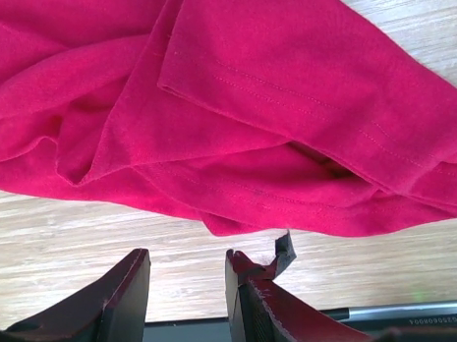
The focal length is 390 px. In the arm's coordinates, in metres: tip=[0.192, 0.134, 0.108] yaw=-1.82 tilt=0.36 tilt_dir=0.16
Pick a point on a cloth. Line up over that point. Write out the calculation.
Cloth: pixel (238, 104)
Going straight down, the gripper lands at: (207, 180)
Gap right in the picture ≈ 0.013 m
Gap up in the picture ≈ 0.041 m
Picture right, in the arm's axes = (cos(yaw), sin(yaw)) = (cos(-1.82), sin(-1.82)) = (-0.247, -0.969)
Picture up, in the arm's axes = (-sin(yaw), cos(yaw)) = (0.969, -0.247)
Move = gap right * picture right + gap up * picture up = 0.013 * (-0.247, -0.969) + 0.041 * (0.969, -0.247) = (0.037, -0.023) m
Target = tip + move = (0.192, 0.134) + (0.037, -0.023) = (0.229, 0.111) m
Distance to move = sqrt(0.037^2 + (-0.023)^2) = 0.044 m
Lined up to begin with (within 0.02 m)? 0.044 >= 0.02, so no
